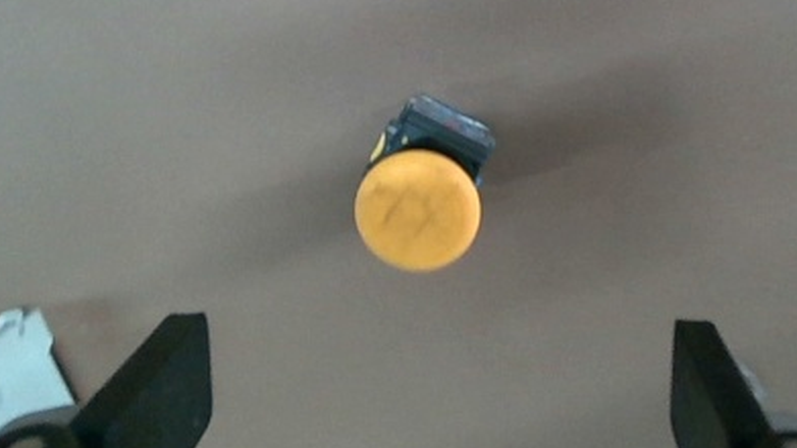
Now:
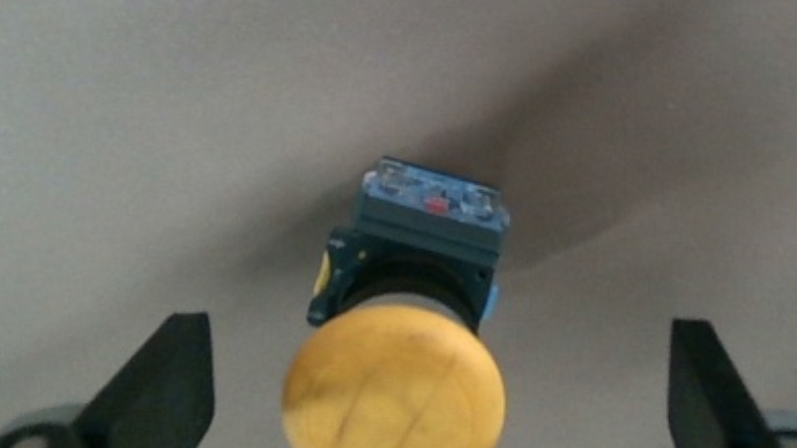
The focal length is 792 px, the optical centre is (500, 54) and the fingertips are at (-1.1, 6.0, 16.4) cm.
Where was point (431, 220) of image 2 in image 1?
[447, 131]
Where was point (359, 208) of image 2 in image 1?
[404, 114]
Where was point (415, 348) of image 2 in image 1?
[436, 175]
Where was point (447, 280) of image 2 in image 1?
[456, 157]
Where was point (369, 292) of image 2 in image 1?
[412, 150]
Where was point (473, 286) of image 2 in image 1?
[470, 167]
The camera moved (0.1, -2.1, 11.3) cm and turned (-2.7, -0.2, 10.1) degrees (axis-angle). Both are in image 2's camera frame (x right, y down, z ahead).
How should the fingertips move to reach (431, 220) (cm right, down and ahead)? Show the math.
In image 1: (447, 131)
Lens distortion: small
Corrected for the turn = (447, 131) rotated by (2.7, 0.2, -10.1) degrees = (461, 101)
Parallax in y = 101 - 220 = -119 px
Pixels from centre = 101 - 54 = 47 px
Depth = (focal length * move down - pixels from centre * move ahead) / parallax = (792 * (-2.1) - 47 * 11.3) / (-119) = (-1663.2 - 531.1) / (-119) = -2194.3 / (-119) = 18.4 cm
Right of the camera = (x - centre x) * depth / focal length = (431 - 500) * 18.4 / 792 = -1.6 cm
Down from the camera = (y - centre y) * depth / focal length = (220 - 54) * 18.4 / 792 = 3.9 cm
Offset = (right, down, depth) - fingertips = (-1.6, 3.9, 18.4) - (-1.1, 6.0, 16.4) = (-0.5, -2.1, 2.0) cm
Would the fingertips close on that exact spot? no
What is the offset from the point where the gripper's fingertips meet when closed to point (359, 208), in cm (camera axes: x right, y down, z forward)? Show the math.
In image 1: (404, 114)
Lens distortion: small
Corrected for the turn = (404, 114) rotated by (2.7, 0.2, -10.1) degrees = (416, 92)
Parallax in y = 92 - 208 = -116 px
Pixels from centre = 92 - 54 = 38 px
Depth = (focal length * move down - pixels from centre * move ahead) / parallax = (792 * (-2.1) - 38 * 11.3) / (-116) = (-1663.2 - 429.4) / (-116) = -2092.6 / (-116) = 18.0 cm
Right of the camera = (x - centre x) * depth / focal length = (359 - 500) * 18.0 / 792 = -3.2 cm
Down from the camera = (y - centre y) * depth / focal length = (208 - 54) * 18.0 / 792 = 3.5 cm
Offset = (right, down, depth) - fingertips = (-3.2, 3.5, 18.0) - (-1.1, 6.0, 16.4) = (-2.1, -2.5, 1.6) cm
Would the fingertips close on that exact spot? no
